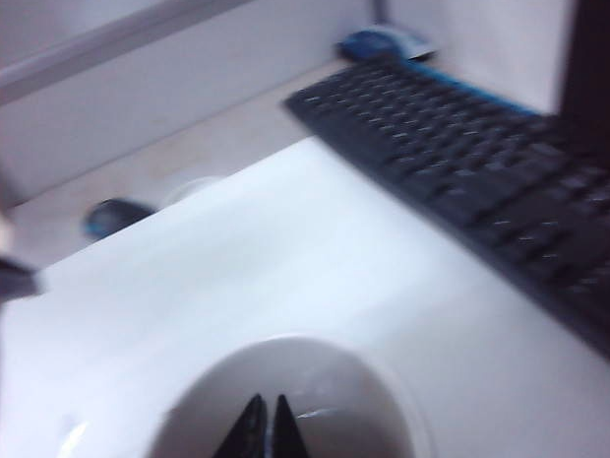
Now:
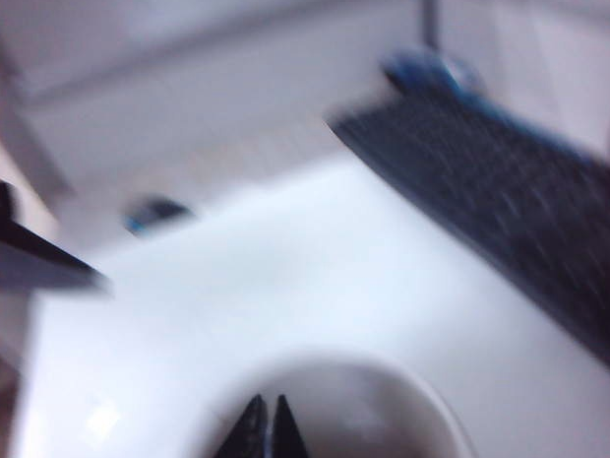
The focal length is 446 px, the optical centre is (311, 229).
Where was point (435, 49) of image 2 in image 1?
[388, 25]
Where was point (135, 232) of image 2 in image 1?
[95, 236]
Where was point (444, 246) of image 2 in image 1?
[408, 224]
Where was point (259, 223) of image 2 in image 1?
[221, 215]
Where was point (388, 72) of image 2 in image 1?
[343, 50]
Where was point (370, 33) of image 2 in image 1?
[321, 11]
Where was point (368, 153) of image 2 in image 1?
[327, 134]
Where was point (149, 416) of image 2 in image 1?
[120, 425]
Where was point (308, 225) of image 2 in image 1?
[272, 213]
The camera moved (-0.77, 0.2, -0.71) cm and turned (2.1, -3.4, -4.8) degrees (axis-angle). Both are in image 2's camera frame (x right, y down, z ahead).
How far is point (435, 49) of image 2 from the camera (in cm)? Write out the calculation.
In image 1: (388, 25)
Lens distortion: small
Corrected for the turn = (388, 25) rotated by (-2.1, 3.4, 4.8) degrees = (430, 50)
Shift in x = 430 - 435 = -5 px, too small to triangulate
Depth: about 69.5 cm
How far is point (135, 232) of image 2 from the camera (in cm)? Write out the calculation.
In image 1: (95, 236)
Lens distortion: small
Corrected for the turn = (95, 236) rotated by (-2.1, 3.4, 4.8) degrees = (126, 235)
Shift in x = 126 - 135 = -9 px, too small to triangulate
Depth: about 50.2 cm
